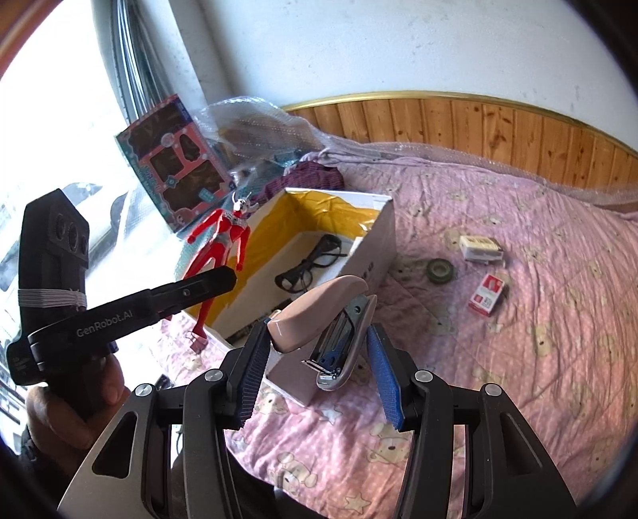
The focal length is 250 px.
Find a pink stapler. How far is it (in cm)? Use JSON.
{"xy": [319, 308], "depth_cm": 11.7}
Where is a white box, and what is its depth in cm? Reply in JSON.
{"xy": [481, 248], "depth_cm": 34.3}
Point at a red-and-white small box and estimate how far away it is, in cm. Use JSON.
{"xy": [487, 294], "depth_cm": 30.5}
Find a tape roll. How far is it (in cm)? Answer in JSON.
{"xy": [441, 270], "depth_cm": 37.8}
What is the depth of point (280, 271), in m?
0.481
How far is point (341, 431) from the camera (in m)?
0.245
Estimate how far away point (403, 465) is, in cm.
19.5
